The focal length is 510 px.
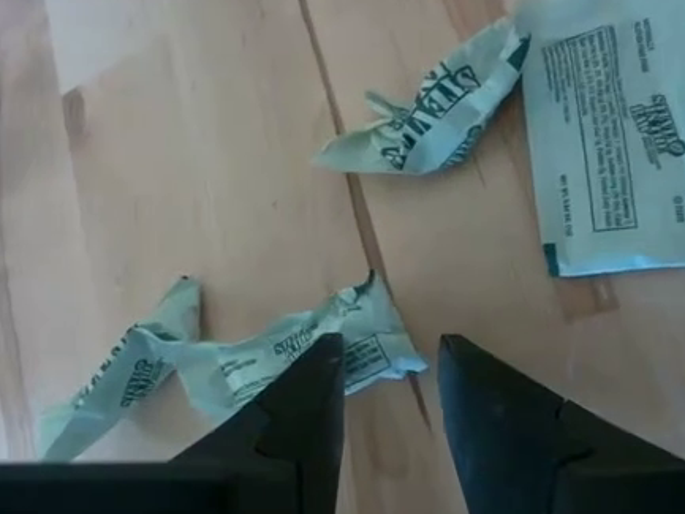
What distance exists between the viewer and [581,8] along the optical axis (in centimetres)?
10.6

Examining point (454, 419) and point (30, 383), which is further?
point (30, 383)

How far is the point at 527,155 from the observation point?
0.107 meters

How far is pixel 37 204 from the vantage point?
0.529 ft

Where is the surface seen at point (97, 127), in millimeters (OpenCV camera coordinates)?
(-74, -39, 155)

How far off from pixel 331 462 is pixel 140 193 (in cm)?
10.0

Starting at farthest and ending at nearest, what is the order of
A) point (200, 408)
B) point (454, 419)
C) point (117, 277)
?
1. point (117, 277)
2. point (200, 408)
3. point (454, 419)

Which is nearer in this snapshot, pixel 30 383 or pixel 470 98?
pixel 470 98

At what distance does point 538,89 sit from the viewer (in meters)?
0.105

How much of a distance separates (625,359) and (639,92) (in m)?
0.051

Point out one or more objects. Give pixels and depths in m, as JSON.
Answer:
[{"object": "crumpled packet", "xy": [238, 366], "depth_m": 0.119}]

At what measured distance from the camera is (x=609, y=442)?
0.062 m

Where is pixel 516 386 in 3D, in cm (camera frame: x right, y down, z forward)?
(2.7, 2.0, 7.9)

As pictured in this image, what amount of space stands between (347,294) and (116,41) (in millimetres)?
109

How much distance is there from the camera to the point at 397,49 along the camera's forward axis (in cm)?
12.1

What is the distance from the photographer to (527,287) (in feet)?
0.342

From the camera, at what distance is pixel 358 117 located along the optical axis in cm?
12.3
